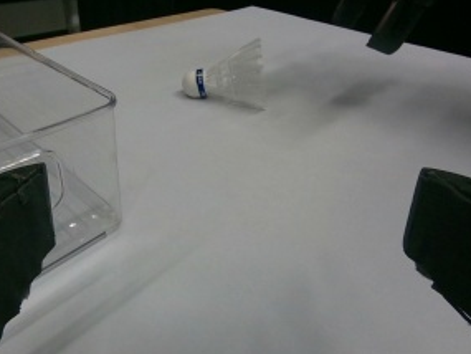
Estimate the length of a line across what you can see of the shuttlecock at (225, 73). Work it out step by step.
Physical size ≈ 7.3 cm
Endpoints: (185, 73), (261, 73)
Apparent size = 261 − 185 = 76 px
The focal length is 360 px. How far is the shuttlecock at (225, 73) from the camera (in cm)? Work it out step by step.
Distance = focal length × physical size ÷ apparent size = 360 × 7.3 ÷ 76 = 34.6 cm
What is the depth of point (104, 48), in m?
0.445
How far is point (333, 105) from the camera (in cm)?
36.1
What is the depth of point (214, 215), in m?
0.220
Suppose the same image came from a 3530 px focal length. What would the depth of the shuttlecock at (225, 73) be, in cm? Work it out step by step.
Distance = focal length × physical size ÷ apparent size = 3530 × 7.3 ÷ 76 = 339.1 cm
